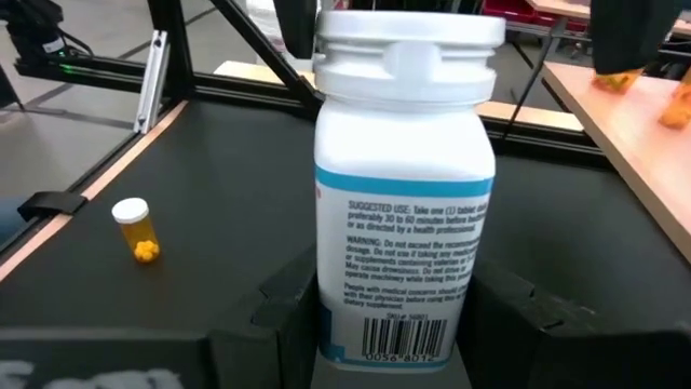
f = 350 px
Query: If the small orange bottle at (131, 210) drifted to the right in the image, would it gain clearance from the white bottle at (404, 157)?
Result: no
Query: To push the white bottle at (404, 157) away from the small orange bottle at (131, 210), which side of the white bottle at (404, 157) does my hand go on, left or right, from the camera's view?
Result: left
